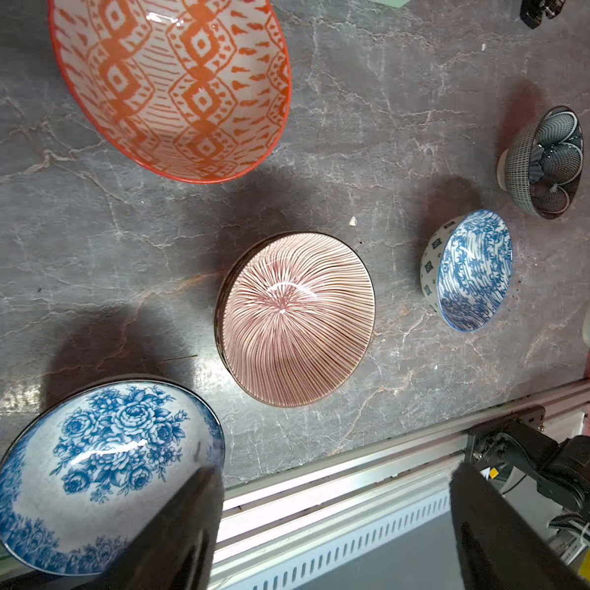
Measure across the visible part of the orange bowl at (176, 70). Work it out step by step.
Actual size ≈ 11.3 cm
Edges: (71, 91), (291, 91)
Apparent size = 291 - 71 = 220 px
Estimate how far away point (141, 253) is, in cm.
23.1
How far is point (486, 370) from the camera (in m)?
0.48
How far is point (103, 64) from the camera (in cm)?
18.5
